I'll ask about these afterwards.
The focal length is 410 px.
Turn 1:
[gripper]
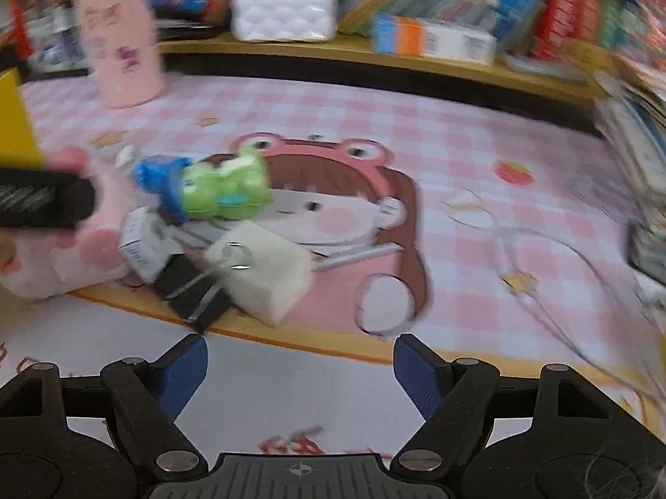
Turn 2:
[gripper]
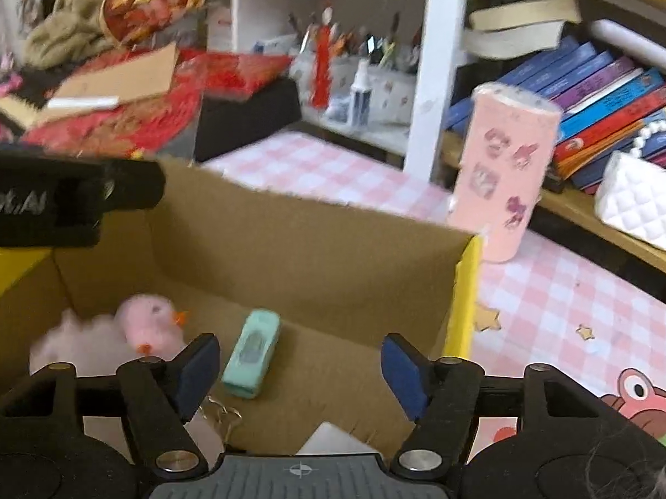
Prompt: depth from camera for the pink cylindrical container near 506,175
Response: About 328 millimetres from the camera.

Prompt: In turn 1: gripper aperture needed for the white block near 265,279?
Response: About 56 millimetres across.

